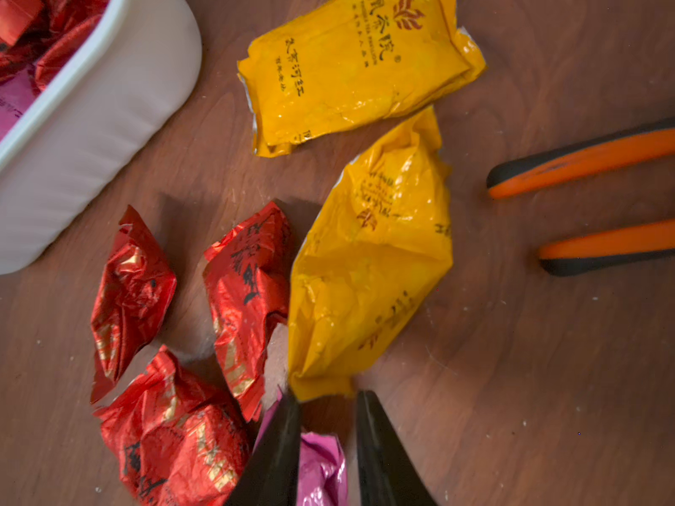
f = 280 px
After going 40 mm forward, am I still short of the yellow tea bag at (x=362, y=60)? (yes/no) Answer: Yes.
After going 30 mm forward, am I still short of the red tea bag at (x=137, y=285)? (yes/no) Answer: Yes.
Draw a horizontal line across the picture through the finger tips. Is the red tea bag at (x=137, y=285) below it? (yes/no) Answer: No.
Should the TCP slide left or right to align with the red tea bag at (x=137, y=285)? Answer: Left.
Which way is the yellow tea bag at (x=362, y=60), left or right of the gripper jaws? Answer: Right.
